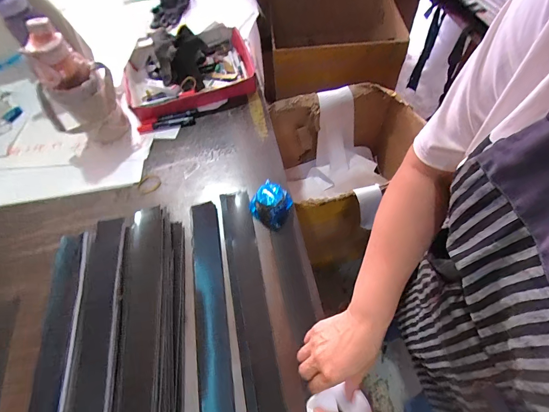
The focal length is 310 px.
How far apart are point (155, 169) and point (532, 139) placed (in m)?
0.64

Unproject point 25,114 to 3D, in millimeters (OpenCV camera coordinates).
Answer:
(-621, -229, 766)

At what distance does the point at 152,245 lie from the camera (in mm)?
603

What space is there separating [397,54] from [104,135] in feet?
3.86

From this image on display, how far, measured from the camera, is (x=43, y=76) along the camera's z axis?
0.56 metres

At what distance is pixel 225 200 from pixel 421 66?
1.07 m

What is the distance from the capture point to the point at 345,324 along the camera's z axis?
0.40 metres

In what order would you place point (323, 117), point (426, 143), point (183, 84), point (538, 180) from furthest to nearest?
point (323, 117)
point (183, 84)
point (426, 143)
point (538, 180)

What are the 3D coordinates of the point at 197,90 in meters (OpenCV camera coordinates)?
(-0.189, -0.284, 0.757)

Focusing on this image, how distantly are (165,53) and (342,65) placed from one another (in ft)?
2.65

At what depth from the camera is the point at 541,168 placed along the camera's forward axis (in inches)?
9.03

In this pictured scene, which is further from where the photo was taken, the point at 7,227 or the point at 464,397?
the point at 7,227

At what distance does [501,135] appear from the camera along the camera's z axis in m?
0.26

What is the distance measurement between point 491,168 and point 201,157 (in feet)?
1.82

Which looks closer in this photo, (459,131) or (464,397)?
(459,131)

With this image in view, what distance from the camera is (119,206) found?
0.64 meters

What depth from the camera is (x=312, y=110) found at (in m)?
1.13

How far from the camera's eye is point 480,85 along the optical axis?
28.0 centimetres

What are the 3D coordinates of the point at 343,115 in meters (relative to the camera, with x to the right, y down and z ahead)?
(0.266, -0.351, 1.197)

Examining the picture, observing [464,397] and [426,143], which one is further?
[464,397]

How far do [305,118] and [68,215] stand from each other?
2.690 ft

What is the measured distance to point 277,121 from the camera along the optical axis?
1118 millimetres

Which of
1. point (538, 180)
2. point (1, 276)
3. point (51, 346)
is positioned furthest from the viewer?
point (1, 276)
